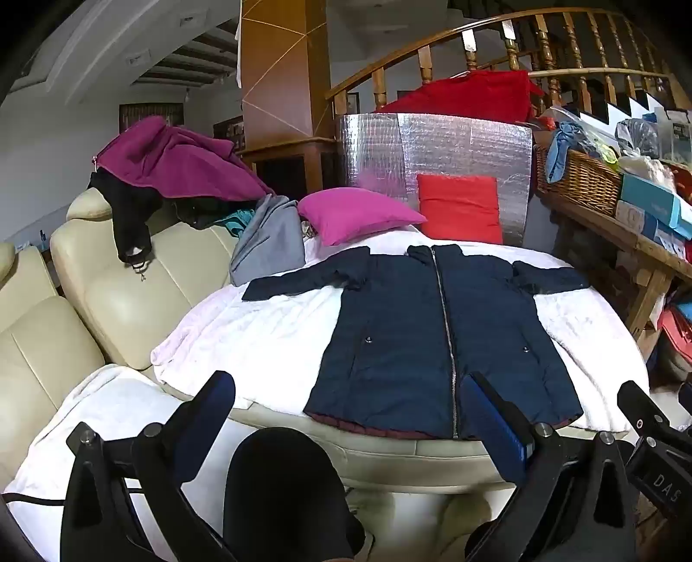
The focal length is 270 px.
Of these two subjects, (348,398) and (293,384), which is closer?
(348,398)

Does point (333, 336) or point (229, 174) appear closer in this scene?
point (333, 336)

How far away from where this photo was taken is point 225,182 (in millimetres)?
739

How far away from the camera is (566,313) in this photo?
0.518 metres

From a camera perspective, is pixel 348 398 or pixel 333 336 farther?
pixel 333 336

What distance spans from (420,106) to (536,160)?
62.2 centimetres

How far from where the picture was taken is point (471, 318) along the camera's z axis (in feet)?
1.670

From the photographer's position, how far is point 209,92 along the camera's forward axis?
3522 mm

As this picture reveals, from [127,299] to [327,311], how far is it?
0.511m

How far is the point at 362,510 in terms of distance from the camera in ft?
1.564

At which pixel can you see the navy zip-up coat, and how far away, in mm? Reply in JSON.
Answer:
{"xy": [433, 328], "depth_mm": 504}

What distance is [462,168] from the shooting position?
1114 millimetres

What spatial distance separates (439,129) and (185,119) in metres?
5.019

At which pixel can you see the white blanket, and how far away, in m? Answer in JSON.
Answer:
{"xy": [260, 337], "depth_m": 0.549}

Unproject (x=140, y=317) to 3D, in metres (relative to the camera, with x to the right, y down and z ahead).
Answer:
(-0.511, 0.050, 0.514)

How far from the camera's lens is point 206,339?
0.562 m

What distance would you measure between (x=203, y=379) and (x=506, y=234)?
1.441m

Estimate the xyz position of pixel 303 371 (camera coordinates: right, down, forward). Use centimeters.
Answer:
(-7.6, 13.3, 45.9)

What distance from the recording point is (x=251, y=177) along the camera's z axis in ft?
3.014
